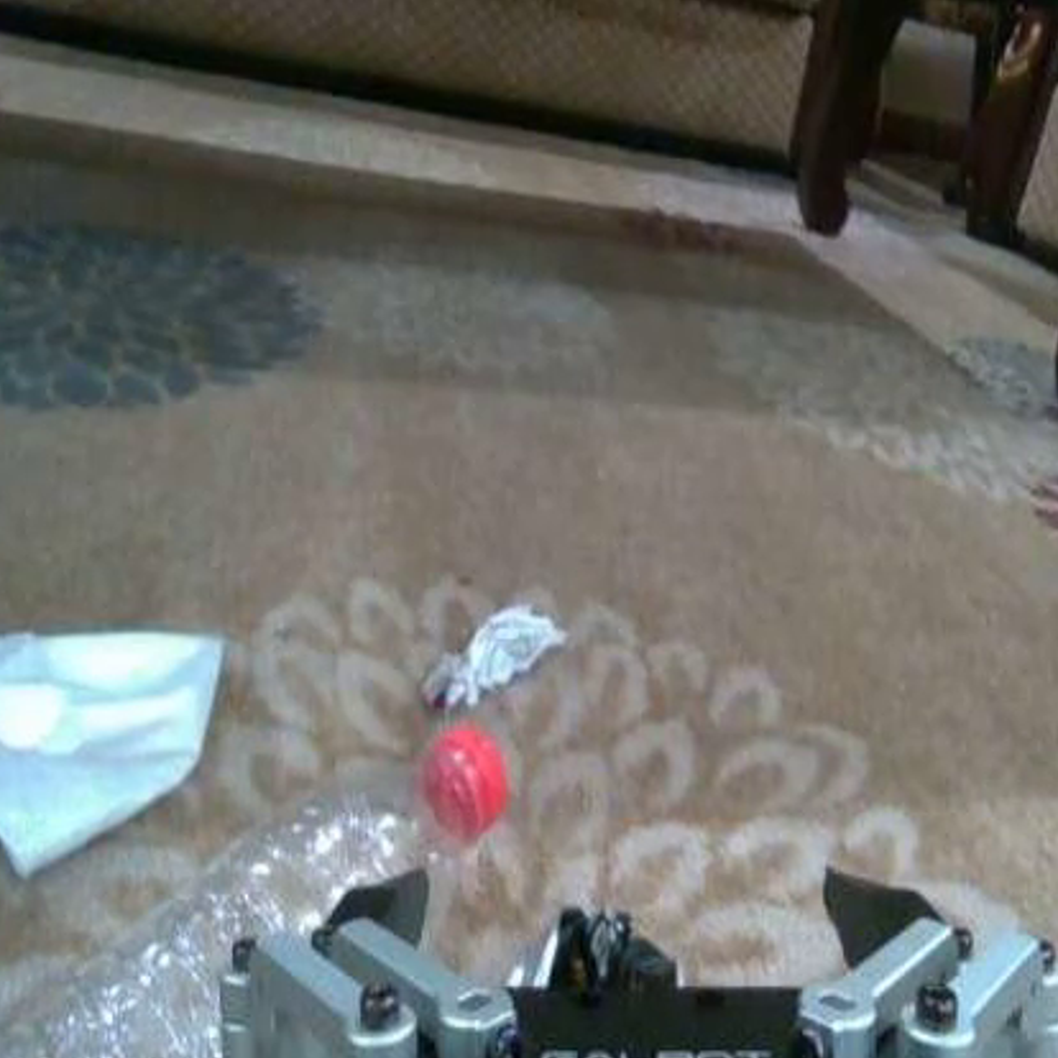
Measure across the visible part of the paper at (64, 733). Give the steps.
Physical span ≈ 8.4 cm
Opposite edges: (62, 636), (67, 851)
Span in the image = √((67 − 62)² + (851 − 636)²) = 215 px
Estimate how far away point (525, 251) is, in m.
1.010
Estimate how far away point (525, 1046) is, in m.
0.124
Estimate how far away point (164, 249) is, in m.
0.793
